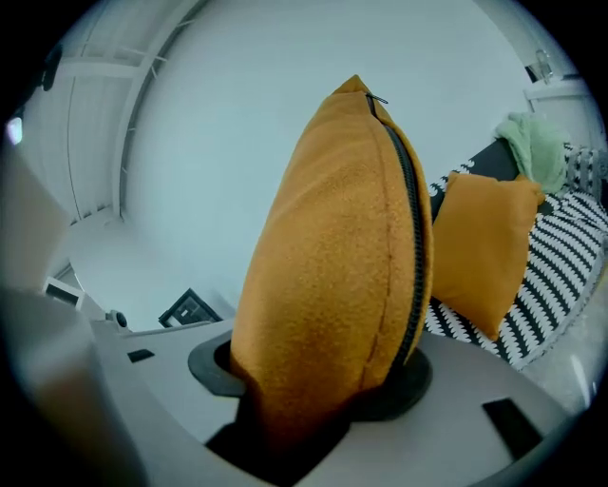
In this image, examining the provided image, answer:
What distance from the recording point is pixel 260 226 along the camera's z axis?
0.848 metres

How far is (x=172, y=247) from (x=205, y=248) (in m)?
0.578

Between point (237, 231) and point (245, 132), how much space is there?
597 millimetres

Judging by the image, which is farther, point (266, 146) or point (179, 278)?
point (179, 278)

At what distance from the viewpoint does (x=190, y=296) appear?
88.2 centimetres

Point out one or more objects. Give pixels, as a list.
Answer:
- pillow (332,246)
- black-and-white striped cover (561,276)

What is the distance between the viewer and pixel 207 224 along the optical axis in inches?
36.90

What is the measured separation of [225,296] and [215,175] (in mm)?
1140

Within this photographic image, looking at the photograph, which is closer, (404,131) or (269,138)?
(404,131)

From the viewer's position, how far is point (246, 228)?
878 millimetres

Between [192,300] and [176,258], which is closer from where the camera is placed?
[192,300]

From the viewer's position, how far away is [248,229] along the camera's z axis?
2.879ft

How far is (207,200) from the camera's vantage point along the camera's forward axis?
2.777 feet

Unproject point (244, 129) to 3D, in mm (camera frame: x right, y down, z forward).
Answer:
(-325, -596, 606)

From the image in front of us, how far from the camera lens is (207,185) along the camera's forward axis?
0.796m

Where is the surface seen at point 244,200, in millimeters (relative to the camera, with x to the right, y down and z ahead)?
(-365, -254, 791)

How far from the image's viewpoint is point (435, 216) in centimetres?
50.2

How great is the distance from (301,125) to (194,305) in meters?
1.366
